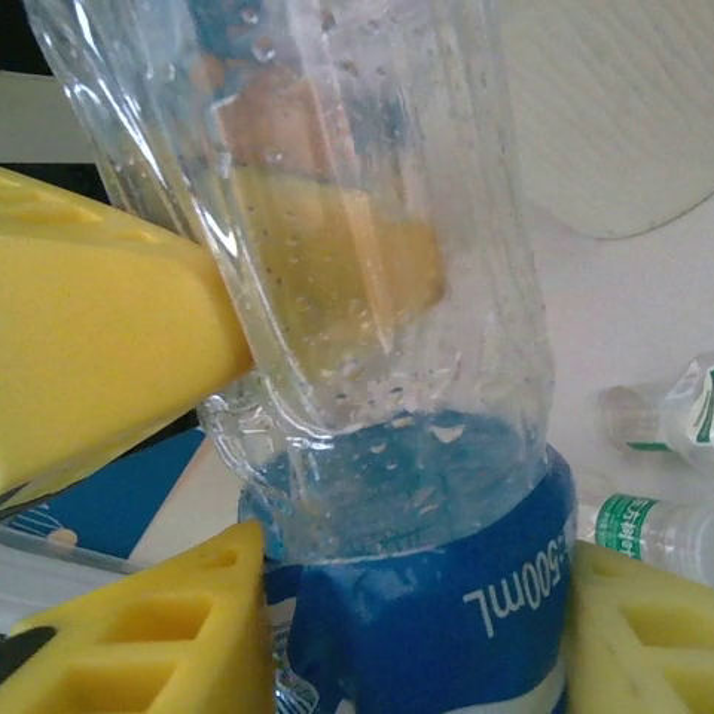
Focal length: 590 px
The blue label at [430, 610]: nearer than 50 millimetres to the end effector's fingertips?
Yep.

